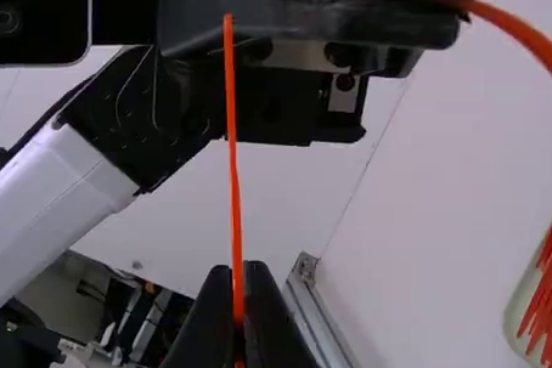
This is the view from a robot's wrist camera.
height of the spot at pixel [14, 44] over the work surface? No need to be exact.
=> It's 0.43 metres up.
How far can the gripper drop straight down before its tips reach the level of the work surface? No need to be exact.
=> The tips are 0.36 metres up.
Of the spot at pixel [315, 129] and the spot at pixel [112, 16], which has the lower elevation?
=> It's the spot at pixel [315, 129].
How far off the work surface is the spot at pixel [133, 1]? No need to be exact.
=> It's 0.41 metres up.
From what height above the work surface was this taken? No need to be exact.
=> It's 0.39 metres up.
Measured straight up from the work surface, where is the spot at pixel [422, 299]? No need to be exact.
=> It's 0.00 metres up.
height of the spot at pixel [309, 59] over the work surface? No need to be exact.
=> It's 0.36 metres up.
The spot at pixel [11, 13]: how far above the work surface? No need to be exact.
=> Its height is 0.43 metres.
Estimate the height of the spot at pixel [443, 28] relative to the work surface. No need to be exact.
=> Its height is 0.37 metres.
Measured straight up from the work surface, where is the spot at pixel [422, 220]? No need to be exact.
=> Its height is 0.00 metres.
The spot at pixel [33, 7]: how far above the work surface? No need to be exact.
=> It's 0.43 metres up.
